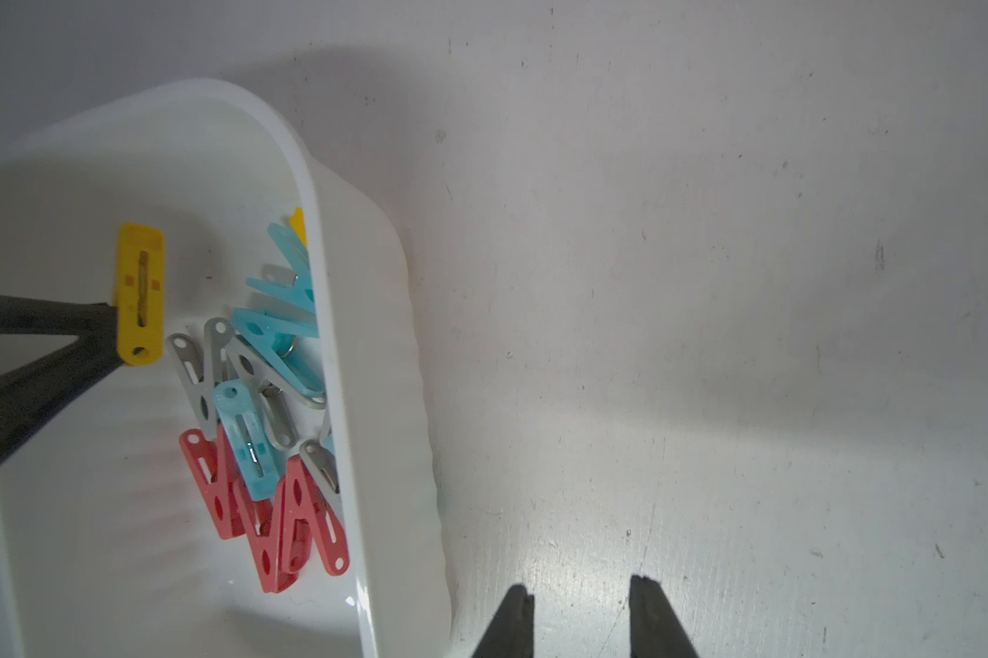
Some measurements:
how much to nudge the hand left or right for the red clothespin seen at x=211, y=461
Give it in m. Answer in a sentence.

To be in line with the red clothespin seen at x=211, y=461, the fingertips should slide 0.168 m to the left.

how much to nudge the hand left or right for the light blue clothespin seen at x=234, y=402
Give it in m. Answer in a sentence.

To be in line with the light blue clothespin seen at x=234, y=402, the fingertips should slide 0.143 m to the left.

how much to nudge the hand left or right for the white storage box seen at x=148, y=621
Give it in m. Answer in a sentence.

To be in line with the white storage box seen at x=148, y=621, the fingertips should slide 0.184 m to the left.

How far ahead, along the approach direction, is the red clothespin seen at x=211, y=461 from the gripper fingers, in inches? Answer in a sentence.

Measured along the approach axis, the fingertips are short of the red clothespin seen at x=211, y=461 by 3.7 in.

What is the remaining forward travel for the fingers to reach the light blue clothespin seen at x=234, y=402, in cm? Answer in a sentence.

Projected onto the approach axis, the distance from the fingertips to the light blue clothespin seen at x=234, y=402 comes to 9.1 cm.

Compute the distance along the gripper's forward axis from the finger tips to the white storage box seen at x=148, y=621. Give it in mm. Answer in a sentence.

Along the tool axis, the white storage box seen at x=148, y=621 sits beyond the tool tip by 49 mm.

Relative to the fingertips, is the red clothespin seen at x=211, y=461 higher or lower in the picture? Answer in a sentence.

The red clothespin seen at x=211, y=461 is higher in the picture.

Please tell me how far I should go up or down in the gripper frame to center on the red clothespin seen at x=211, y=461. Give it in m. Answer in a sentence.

The gripper's vertical error to the red clothespin seen at x=211, y=461, expressed in its own frame, is 0.042 m down.

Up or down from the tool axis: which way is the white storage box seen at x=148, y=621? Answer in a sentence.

To aim directly at the white storage box seen at x=148, y=621, the end effector must shift, in its own frame, down.

